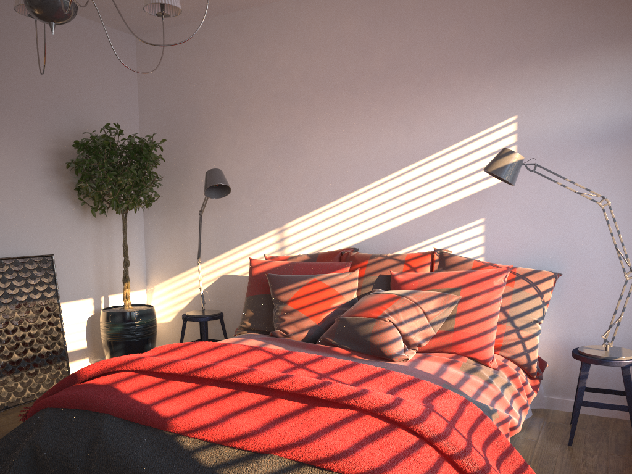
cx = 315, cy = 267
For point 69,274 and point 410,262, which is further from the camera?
point 69,274

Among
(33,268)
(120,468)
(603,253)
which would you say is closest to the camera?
(120,468)

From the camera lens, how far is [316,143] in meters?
4.15

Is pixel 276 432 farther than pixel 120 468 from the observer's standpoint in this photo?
No

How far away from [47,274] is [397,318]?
2.68 meters

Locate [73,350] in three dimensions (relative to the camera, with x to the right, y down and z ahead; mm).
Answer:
(-1973, 676, 4440)

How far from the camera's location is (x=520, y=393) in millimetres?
2826

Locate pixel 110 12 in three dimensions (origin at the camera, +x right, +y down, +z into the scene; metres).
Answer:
(-1.64, -2.03, 4.35)

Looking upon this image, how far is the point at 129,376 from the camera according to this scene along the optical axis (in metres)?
2.41

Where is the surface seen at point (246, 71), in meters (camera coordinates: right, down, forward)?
(-0.56, -1.57, 4.39)

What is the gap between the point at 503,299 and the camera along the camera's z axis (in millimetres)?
3168

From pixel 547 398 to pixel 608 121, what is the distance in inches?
68.2

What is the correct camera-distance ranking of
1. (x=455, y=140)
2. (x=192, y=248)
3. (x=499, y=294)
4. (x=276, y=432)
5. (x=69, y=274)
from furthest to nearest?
(x=192, y=248) > (x=69, y=274) > (x=455, y=140) > (x=499, y=294) > (x=276, y=432)

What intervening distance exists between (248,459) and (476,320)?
1.58 meters

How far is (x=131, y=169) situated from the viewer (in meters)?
4.04

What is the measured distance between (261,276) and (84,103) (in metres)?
2.20

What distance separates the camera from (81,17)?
4.44m

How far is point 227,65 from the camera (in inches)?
176

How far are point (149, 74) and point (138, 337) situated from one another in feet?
7.70

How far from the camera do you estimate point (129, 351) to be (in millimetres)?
4303

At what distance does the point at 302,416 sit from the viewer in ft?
6.47

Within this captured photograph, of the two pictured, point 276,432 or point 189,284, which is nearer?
point 276,432

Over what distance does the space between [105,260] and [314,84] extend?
2.31 meters
